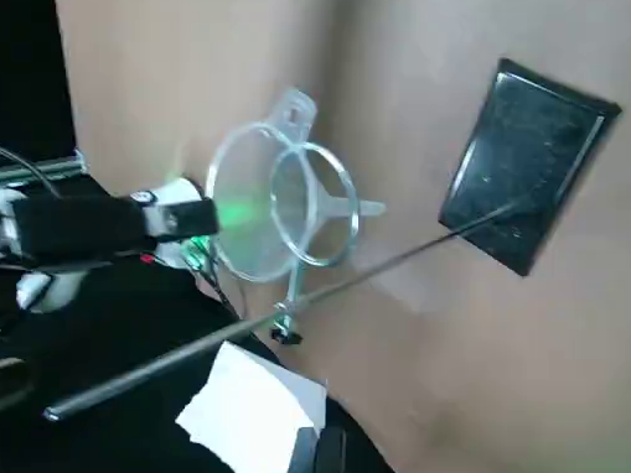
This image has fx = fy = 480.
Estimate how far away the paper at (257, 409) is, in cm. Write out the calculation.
Actual span ≈ 3.9 cm
Edges: (225, 462), (283, 369)
Span in pixels = √((283 - 225)² + (462 - 369)²) = 110 px
Depth = focal length · actual span / span in pixels = 480 · 3.9 / 110 = 17.0 cm
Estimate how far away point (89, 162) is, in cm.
143.2
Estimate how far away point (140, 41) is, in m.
1.006
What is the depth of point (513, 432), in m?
0.671
